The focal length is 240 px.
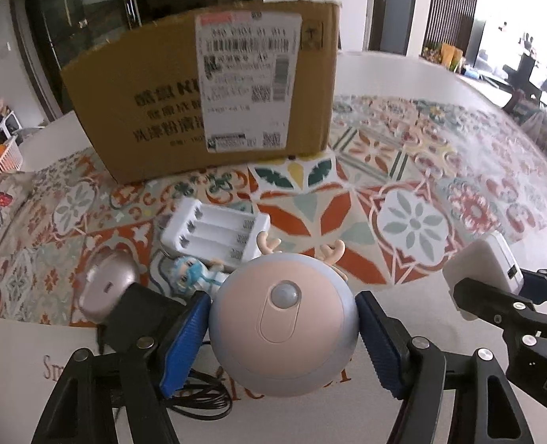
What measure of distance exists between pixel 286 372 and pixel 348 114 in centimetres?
30.8

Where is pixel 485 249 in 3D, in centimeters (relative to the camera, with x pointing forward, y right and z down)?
(9.2, 11.3, 1.3)

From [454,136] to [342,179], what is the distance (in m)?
0.226

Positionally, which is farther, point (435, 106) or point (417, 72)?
point (417, 72)

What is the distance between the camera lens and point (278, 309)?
0.313 feet

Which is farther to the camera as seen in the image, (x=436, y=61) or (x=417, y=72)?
(x=436, y=61)

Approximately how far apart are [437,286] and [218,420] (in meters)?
0.185

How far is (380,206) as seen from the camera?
20.2cm

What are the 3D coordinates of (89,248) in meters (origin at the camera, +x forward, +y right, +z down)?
(0.195, -0.187, 0.024)

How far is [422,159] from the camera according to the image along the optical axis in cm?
24.0

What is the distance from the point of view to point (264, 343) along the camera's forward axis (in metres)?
0.089

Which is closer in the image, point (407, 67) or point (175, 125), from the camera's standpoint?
point (175, 125)

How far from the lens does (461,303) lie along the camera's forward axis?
104mm

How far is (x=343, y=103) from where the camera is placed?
314 mm

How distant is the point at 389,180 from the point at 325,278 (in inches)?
6.37

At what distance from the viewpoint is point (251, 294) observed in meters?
0.101

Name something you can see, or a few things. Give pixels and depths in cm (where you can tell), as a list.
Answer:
- black cable (201, 399)
- white battery charger (215, 232): 18.3 cm
- cardboard box (205, 94): 16.8 cm
- small blue-haired figurine (191, 278): 14.7 cm
- round pink-and-grey night light (285, 337): 8.9 cm
- silver domed gadget (104, 290): 13.9 cm

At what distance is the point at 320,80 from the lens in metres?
0.171
